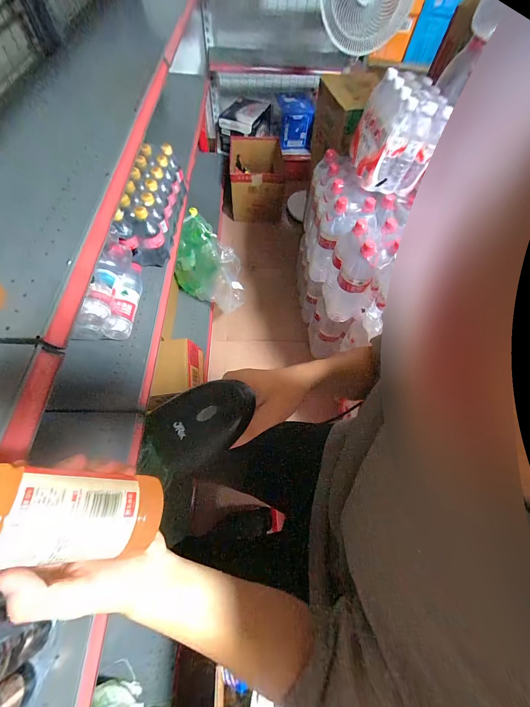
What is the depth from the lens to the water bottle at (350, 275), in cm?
90.0
